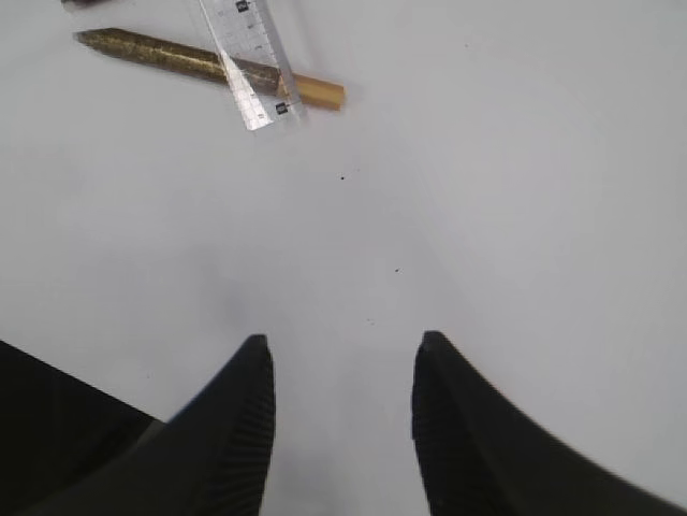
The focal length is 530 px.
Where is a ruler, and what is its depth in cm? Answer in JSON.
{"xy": [251, 53], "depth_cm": 26.2}
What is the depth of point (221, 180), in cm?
27.7
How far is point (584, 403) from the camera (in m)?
0.306
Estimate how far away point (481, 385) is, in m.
0.093
